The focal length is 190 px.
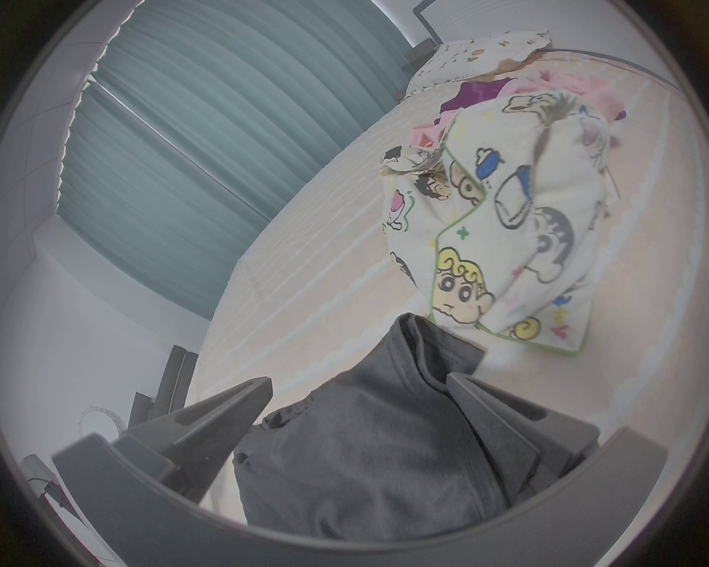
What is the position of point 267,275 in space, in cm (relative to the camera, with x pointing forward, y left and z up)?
(53.3, 25.5, 2.7)

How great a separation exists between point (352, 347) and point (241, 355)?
324mm

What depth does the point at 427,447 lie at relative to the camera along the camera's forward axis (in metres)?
0.087

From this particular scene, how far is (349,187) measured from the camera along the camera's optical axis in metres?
0.469

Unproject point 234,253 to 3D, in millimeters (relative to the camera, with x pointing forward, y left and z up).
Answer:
(1568, 1093, 286)

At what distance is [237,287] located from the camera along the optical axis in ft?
2.573

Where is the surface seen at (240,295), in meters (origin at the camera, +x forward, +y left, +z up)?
(0.651, 0.423, -0.041)

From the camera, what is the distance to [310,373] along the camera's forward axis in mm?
214

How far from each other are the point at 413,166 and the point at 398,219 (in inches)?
3.03

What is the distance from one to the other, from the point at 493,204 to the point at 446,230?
34 millimetres

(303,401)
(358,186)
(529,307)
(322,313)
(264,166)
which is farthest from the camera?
(264,166)

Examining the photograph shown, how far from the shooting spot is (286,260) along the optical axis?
481 mm

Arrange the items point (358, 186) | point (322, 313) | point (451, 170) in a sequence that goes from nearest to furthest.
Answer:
point (451, 170) → point (322, 313) → point (358, 186)

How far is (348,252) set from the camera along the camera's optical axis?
0.297 metres

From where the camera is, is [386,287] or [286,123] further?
[286,123]

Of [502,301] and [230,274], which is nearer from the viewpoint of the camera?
[502,301]

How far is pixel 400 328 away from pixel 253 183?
61.19 inches

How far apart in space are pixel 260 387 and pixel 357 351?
0.121m

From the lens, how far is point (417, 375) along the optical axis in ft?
0.377

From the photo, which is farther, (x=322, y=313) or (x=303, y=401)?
(x=322, y=313)

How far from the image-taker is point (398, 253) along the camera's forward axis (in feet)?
0.524

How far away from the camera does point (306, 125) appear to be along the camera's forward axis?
3.423 feet

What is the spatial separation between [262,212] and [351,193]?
1.255m
